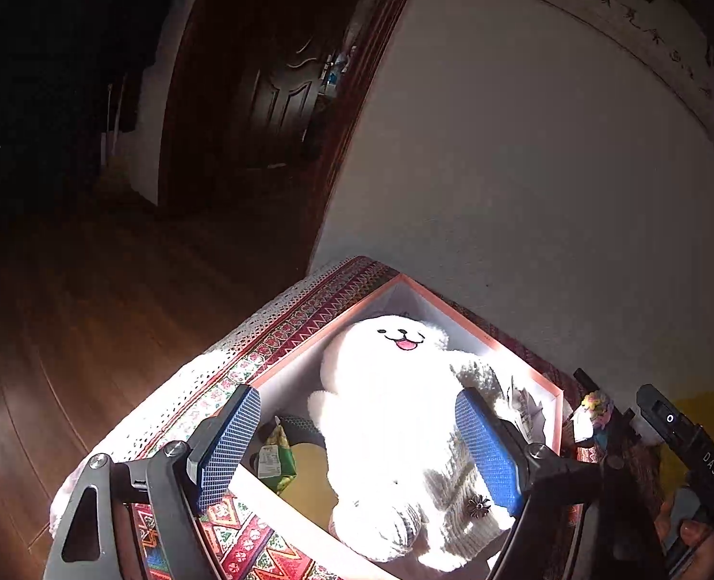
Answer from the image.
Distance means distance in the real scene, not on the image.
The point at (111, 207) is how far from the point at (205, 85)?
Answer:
Best guess: 84.9 cm.
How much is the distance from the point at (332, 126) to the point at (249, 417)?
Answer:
Around 72.7 cm, point to point.
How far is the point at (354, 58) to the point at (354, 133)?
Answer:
Estimated: 20.5 cm.
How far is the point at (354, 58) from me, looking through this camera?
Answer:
Close to 55.2 cm.
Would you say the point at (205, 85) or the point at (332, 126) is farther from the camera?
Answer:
The point at (205, 85) is further away.
